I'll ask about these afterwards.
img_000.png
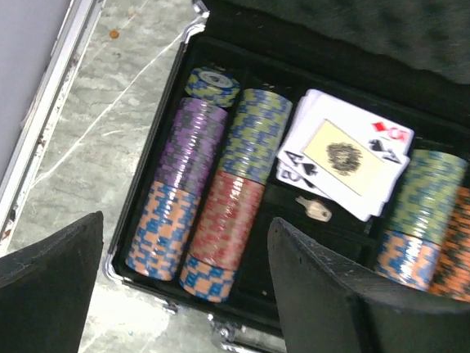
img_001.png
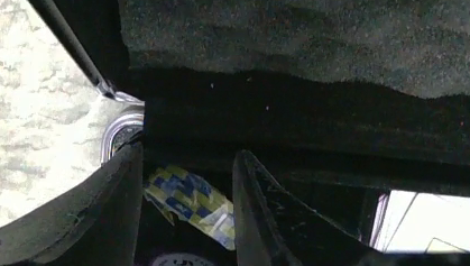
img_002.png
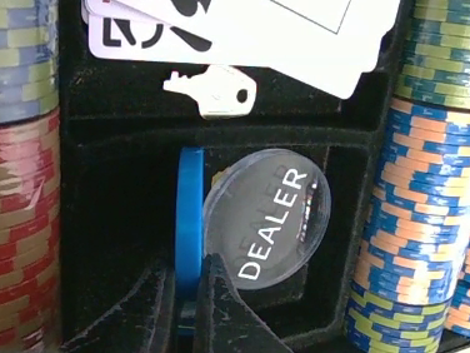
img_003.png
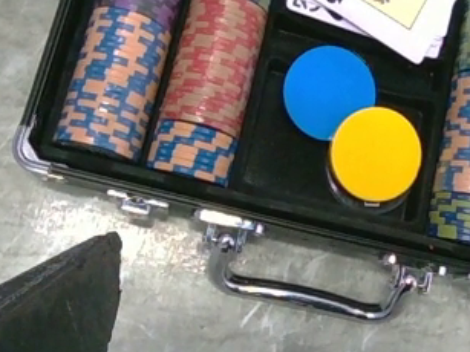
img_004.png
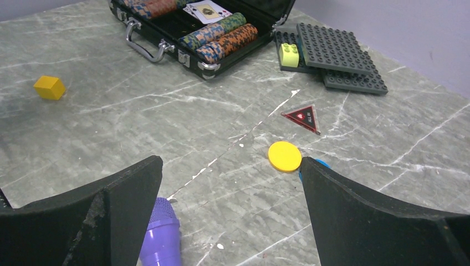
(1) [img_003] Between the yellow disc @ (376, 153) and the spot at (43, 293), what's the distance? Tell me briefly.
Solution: Close to 25.3 cm.
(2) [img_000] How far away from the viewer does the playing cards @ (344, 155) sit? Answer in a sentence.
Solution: It's about 29.0 cm away.
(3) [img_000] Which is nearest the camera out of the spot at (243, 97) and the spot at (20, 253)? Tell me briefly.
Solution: The spot at (20, 253).
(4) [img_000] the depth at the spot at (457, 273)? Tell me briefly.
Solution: Estimated at 28.1 cm.
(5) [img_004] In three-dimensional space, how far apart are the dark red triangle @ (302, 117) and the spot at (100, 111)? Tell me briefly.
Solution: Around 32.1 cm.
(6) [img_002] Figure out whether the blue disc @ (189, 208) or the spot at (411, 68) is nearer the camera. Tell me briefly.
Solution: The blue disc @ (189, 208).
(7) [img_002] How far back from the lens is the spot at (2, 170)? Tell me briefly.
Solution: 10.0 cm, roughly.
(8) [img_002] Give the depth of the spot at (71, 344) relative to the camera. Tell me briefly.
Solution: About 8.2 cm from the camera.
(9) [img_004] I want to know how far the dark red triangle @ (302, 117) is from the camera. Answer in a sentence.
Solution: It's about 40.5 cm away.
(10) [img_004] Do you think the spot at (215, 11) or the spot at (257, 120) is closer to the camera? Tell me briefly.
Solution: The spot at (257, 120), it seems.
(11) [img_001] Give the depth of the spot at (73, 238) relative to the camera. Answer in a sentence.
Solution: Its depth is about 7.7 cm.
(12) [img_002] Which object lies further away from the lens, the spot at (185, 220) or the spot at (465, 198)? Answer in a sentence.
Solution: My answer is the spot at (465, 198).
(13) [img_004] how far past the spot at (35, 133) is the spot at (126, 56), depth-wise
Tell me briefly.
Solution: 12.1 cm.
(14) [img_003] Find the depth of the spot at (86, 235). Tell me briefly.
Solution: About 34.6 cm from the camera.
